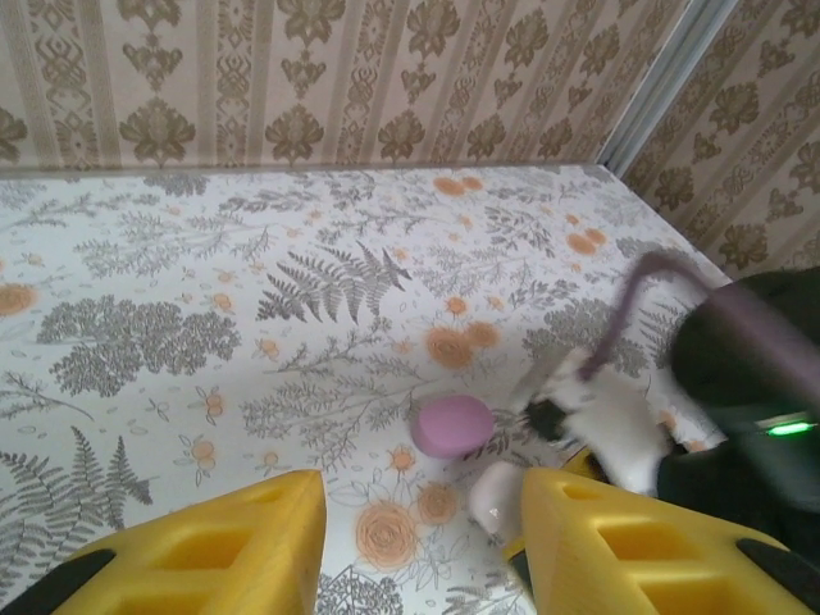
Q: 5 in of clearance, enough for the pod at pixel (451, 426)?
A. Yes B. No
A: A.
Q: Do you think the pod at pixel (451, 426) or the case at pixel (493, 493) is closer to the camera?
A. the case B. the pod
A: A.
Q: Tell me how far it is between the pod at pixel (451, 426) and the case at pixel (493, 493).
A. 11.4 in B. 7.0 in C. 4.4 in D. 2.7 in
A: D.
